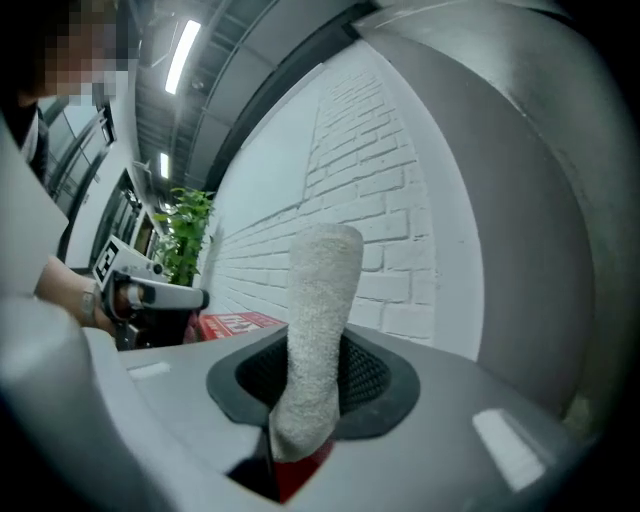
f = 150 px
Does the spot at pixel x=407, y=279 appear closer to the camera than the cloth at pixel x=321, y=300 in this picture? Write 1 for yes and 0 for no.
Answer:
0
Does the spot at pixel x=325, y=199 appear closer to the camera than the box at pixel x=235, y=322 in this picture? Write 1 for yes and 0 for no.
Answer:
0
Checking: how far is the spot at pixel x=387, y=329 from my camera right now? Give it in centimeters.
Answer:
26
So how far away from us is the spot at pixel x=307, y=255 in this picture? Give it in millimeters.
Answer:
88
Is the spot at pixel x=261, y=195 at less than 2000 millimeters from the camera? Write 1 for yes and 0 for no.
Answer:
1
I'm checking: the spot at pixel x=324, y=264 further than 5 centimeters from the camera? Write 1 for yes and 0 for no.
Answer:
1
